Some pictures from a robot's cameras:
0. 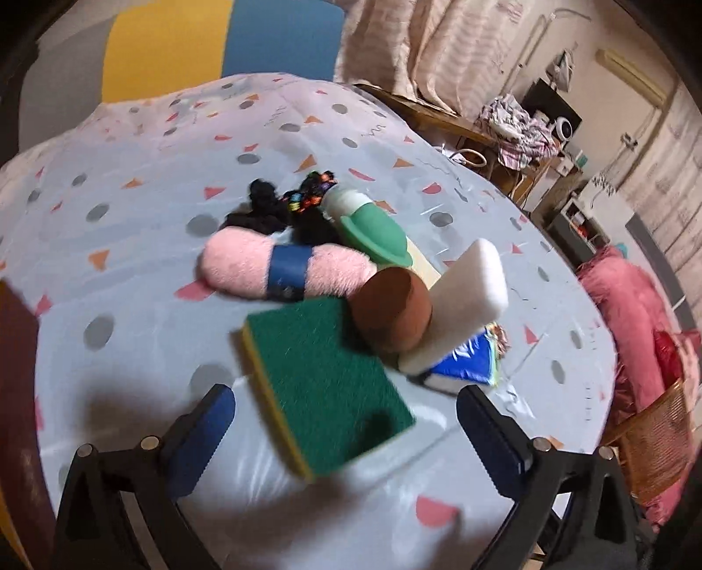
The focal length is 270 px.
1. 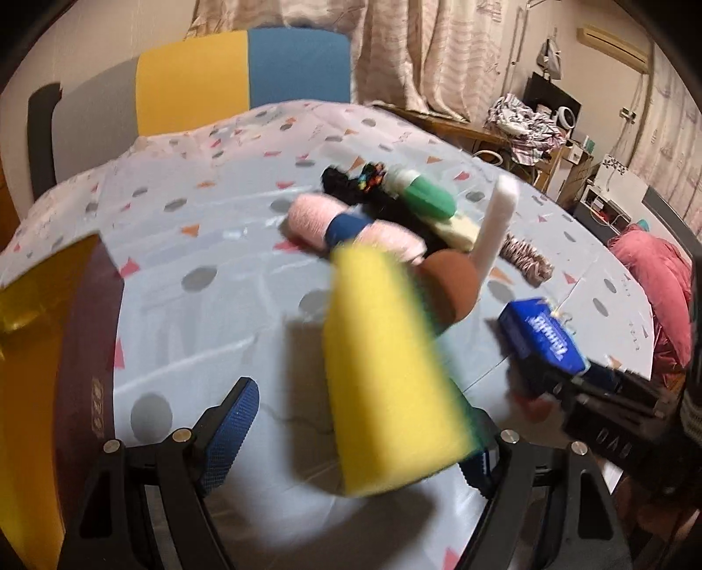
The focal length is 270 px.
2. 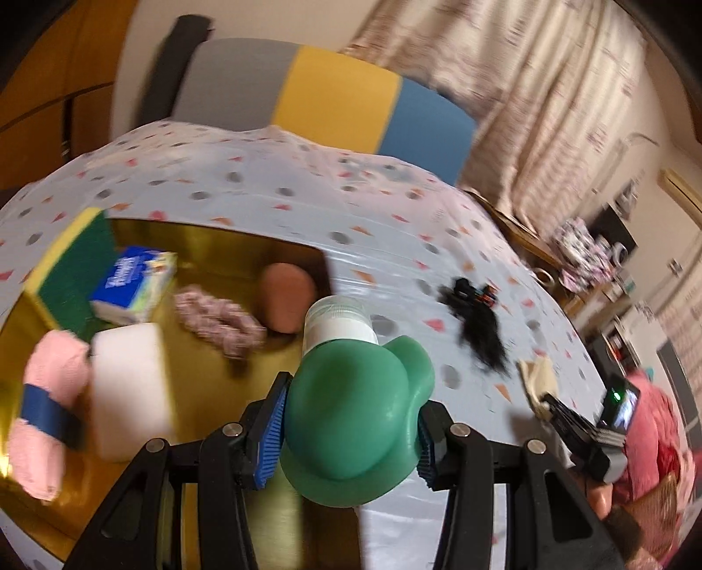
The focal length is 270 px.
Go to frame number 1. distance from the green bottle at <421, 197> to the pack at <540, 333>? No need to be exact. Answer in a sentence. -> The segment joining the green bottle at <421, 197> and the pack at <540, 333> has a length of 16cm.
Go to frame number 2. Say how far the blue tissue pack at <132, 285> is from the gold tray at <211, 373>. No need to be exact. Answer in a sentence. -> The direct distance between the blue tissue pack at <132, 285> and the gold tray at <211, 373> works out to 10cm.
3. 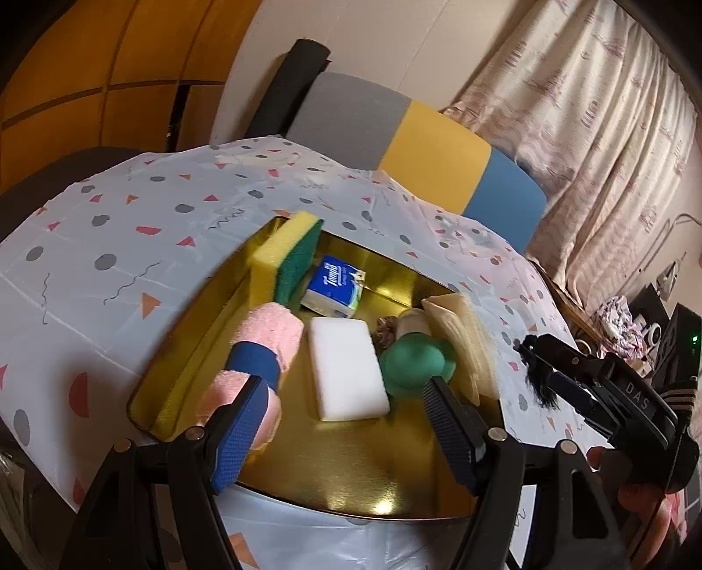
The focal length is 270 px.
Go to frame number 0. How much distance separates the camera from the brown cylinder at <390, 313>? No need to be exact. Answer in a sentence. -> The z-distance from the camera to the brown cylinder at <390, 313> is 14cm.
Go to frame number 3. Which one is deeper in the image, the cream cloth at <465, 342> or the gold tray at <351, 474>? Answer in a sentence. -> Of the gold tray at <351, 474> and the cream cloth at <465, 342>, the more distant from the viewpoint is the cream cloth.
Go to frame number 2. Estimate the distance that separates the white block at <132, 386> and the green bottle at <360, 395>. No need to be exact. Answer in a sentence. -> The Euclidean distance from the white block at <132, 386> to the green bottle at <360, 395> measures 15cm.
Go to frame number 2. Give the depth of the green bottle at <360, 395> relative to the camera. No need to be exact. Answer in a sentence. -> The z-distance from the camera to the green bottle at <360, 395> is 8cm.
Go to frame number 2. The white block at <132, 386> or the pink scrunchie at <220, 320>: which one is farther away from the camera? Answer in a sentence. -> Out of the white block at <132, 386> and the pink scrunchie at <220, 320>, the one further from the camera is the pink scrunchie.
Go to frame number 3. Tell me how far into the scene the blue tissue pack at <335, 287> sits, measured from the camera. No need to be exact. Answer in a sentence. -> The range from the camera to the blue tissue pack at <335, 287> is 27cm.
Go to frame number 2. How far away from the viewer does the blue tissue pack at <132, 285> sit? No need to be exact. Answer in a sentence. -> The blue tissue pack at <132, 285> appears at a camera distance of 16cm.
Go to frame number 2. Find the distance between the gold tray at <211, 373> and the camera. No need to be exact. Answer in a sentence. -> The gold tray at <211, 373> has a depth from the camera of 18cm.
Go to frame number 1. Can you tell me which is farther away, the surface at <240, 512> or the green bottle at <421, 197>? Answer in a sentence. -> Between the surface at <240, 512> and the green bottle at <421, 197>, the more distant from the lens is the green bottle at <421, 197>.
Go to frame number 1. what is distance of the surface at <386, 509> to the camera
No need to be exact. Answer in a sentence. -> Relative to the camera, the surface at <386, 509> sits at a depth of 10cm.
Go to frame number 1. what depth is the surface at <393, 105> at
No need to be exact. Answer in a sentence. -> The distance between the lens and the surface at <393, 105> is 88cm.
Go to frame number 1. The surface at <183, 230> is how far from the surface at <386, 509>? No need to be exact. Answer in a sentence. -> Between the surface at <386, 509> and the surface at <183, 230>, the distance is 28cm.
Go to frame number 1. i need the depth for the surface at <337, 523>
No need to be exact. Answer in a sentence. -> The surface at <337, 523> sits 9cm from the camera.
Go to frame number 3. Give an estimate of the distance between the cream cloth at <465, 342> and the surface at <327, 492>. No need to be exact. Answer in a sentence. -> Between the cream cloth at <465, 342> and the surface at <327, 492>, the distance is 16cm.
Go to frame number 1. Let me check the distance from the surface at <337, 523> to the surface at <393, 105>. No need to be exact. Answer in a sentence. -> The surface at <337, 523> and the surface at <393, 105> sit about 124cm from each other.
